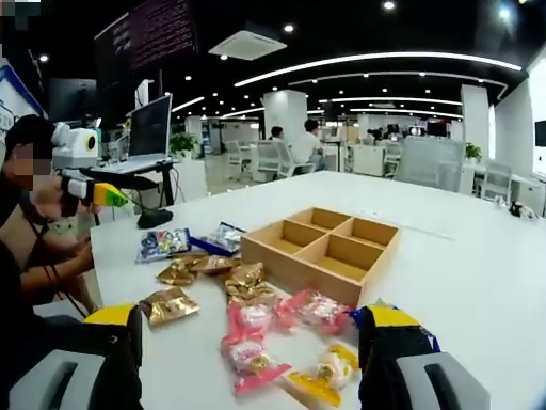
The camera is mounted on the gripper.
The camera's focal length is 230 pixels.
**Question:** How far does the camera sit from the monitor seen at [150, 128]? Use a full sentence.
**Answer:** The camera sees the monitor seen at [150, 128] at a depth of 30.2 inches.

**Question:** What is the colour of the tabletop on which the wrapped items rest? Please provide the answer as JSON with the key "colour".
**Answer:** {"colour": "white"}

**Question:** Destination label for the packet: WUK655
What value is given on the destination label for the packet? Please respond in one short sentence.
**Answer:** The destination label for the packet reads WUK655.

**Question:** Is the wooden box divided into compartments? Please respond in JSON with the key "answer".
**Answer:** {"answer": "yes"}

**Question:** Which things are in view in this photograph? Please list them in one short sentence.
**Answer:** The view includes small wrapped packets, a divided wooden box, a table, gripper jaws, monitors, chairs, plants and several people.

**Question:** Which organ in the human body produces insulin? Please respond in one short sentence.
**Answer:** Insulin is produced by the pancreas.

